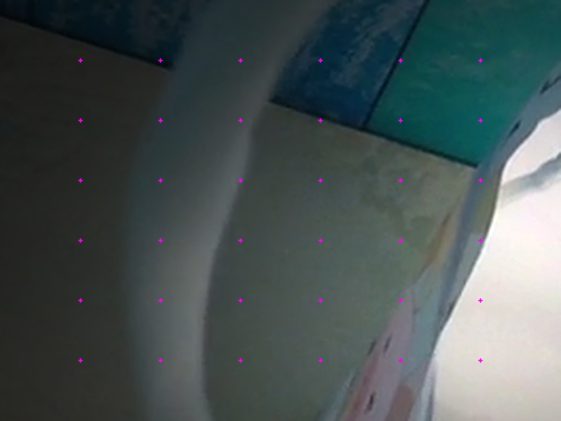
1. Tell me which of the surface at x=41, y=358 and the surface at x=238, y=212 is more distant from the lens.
The surface at x=238, y=212.
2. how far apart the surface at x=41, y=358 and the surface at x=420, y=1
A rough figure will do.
245 millimeters.
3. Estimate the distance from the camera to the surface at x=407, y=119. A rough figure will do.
478 millimeters.
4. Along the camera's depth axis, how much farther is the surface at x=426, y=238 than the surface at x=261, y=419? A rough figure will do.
73 millimeters.
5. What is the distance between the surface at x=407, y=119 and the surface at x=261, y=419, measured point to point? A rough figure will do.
200 millimeters.
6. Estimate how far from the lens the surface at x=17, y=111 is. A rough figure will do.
423 millimeters.
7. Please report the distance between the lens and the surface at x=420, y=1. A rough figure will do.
417 millimeters.
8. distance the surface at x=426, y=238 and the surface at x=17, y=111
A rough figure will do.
214 millimeters.
